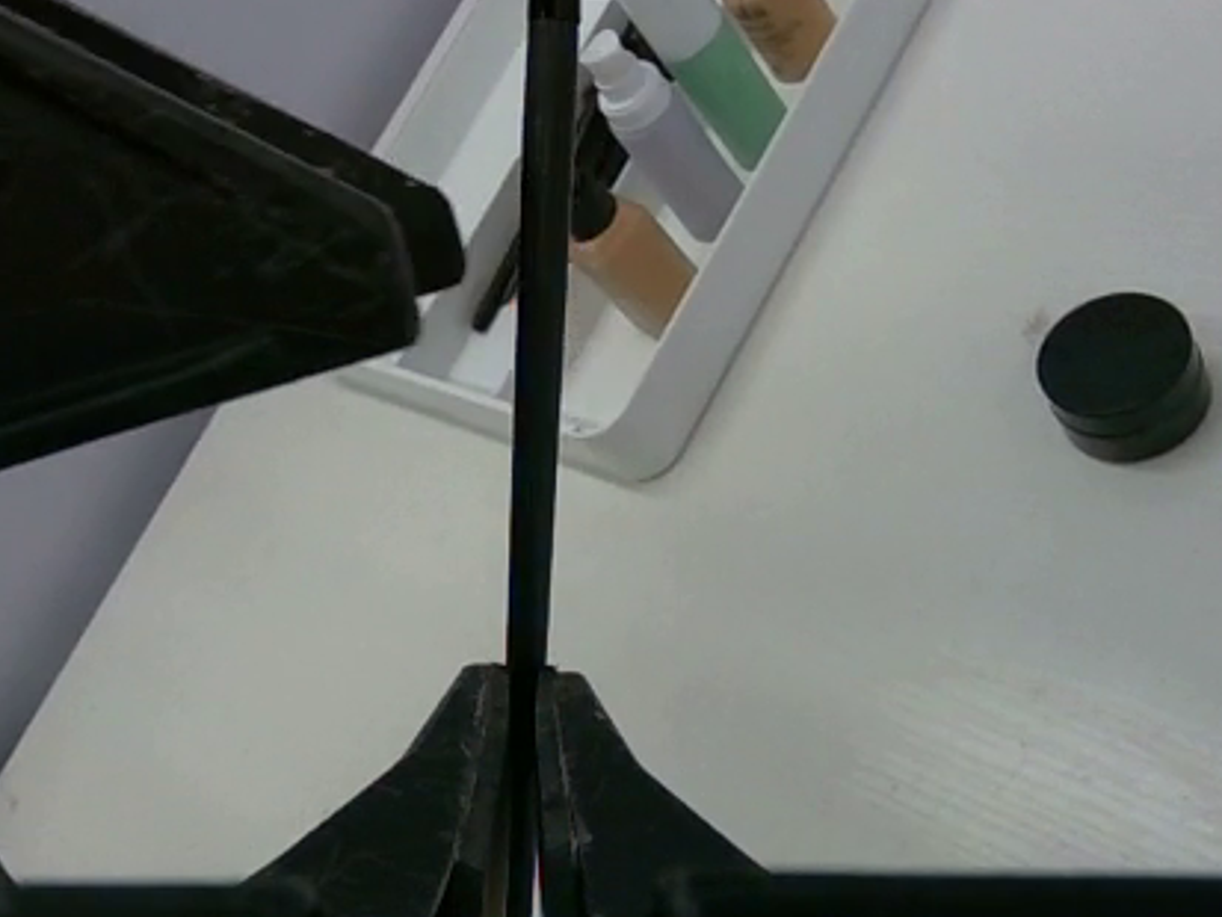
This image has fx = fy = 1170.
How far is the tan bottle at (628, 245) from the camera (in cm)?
46.5
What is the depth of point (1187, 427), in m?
0.357
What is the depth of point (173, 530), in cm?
70.2
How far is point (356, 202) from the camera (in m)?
0.097
